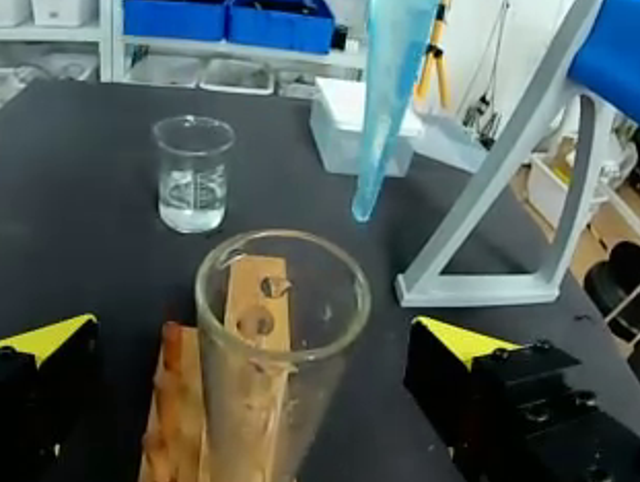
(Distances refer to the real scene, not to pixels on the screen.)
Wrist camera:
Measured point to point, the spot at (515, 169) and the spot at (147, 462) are 28.2 cm apart.
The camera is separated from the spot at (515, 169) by 27.3 cm.
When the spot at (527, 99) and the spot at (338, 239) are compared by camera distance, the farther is the spot at (338, 239).
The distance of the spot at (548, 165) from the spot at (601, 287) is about 117.6 cm.
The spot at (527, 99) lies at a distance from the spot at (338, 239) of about 20.6 cm.
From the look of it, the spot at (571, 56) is 21.9 cm from the camera.
